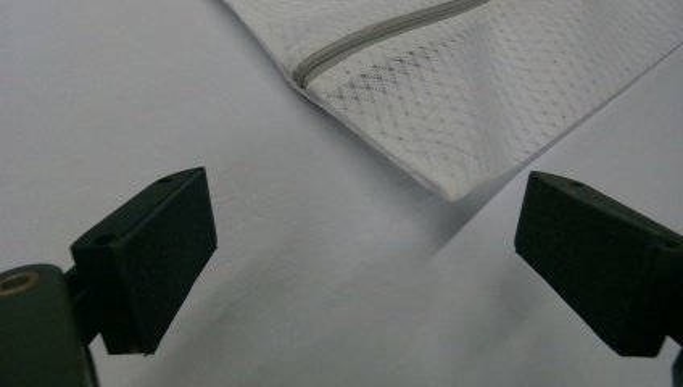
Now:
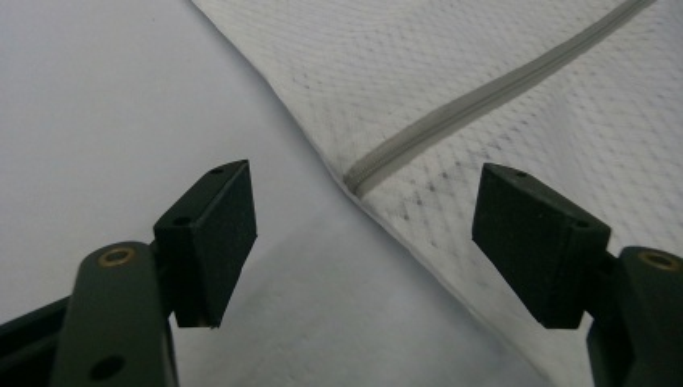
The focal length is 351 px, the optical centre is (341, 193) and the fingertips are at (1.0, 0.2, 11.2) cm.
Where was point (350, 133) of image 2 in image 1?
[298, 40]
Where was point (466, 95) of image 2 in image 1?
[400, 17]
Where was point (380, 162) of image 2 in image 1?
[322, 58]
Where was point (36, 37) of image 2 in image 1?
out of view
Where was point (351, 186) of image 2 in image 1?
[299, 79]
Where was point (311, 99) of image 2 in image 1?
[270, 20]
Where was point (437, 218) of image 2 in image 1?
[366, 95]
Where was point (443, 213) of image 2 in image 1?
[371, 91]
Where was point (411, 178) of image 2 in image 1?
[347, 69]
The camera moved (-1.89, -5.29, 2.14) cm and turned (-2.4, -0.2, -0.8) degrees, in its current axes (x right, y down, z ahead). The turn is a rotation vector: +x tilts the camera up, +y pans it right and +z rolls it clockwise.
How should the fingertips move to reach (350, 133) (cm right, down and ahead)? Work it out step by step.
In image 1: (298, 40)
Lens distortion: small
Corrected for the turn = (298, 40) rotated by (2.4, 0.2, 0.8) degrees = (301, 22)
Disparity in y = 22 − 133 = -111 px
Pixels from centre = 22 − 193 = -171 px
Depth = (focal length × move down − pixels from centre × move ahead) / disparity = (351 × (-5.29) − (-171) × 2.14) / (-111) = (-1856.79 − (-365.94)) / (-111) = -1490.85 / (-111) = 13.4 cm
Right of the camera = (x − centre x) × depth / focal length = (350 − 341) × 13.4 / 351 = 0.3 cm
Down from the camera = (y − centre y) × depth / focal length = (133 − 193) × 13.4 / 351 = -2.3 cm
Offset = (right, down, depth) − fingertips = (0.3, -2.3, 13.4) − (1.0, 0.2, 11.2) = (-0.7, -2.5, 2.2) cm
Would the fingertips close on that exact spot? no
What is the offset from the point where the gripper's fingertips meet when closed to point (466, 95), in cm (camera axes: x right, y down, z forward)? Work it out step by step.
In image 1: (400, 17)
Lens distortion: small
Corrected for the turn = (400, 17) rotated by (2.4, 0.2, 0.8) degrees = (405, -1)
Disparity in y = -1 − 95 = -96 px
Pixels from centre = -1 − 193 = -194 px
Depth = (focal length × move down − pixels from centre × move ahead) / disparity = (351 × (-5.29) − (-194) × 2.14) / (-96) = (-1856.79 − (-415.16)) / (-96) = -1441.63 / (-96) = 15.0 cm
Right of the camera = (x − centre x) × depth / focal length = (466 − 341) × 15.0 / 351 = 5.3 cm
Down from the camera = (y − centre y) × depth / focal length = (95 − 193) × 15.0 / 351 = -4.2 cm
Offset = (right, down, depth) − fingertips = (5.3, -4.2, 15.0) − (1.0, 0.2, 11.2) = (4.3, -4.4, 3.8) cm
Would the fingertips close on that exact spot? no
